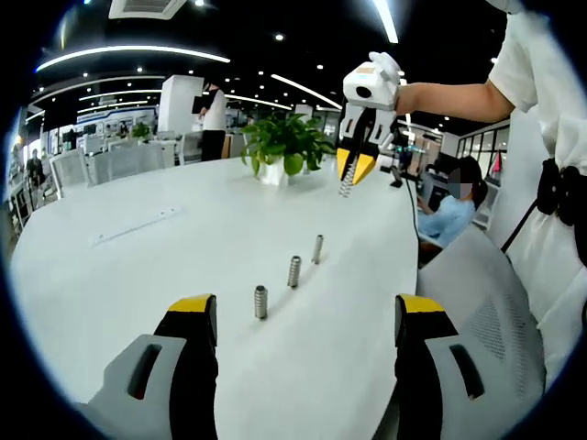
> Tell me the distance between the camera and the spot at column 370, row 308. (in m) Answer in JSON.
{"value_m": 0.265}
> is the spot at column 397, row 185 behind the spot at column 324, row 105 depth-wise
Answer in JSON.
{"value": false}
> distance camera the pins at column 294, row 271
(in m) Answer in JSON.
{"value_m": 0.276}
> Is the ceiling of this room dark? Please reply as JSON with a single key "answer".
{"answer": "yes"}
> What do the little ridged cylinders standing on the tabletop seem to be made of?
They seem to be made of metal.
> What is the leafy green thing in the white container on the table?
It is a potted plant.
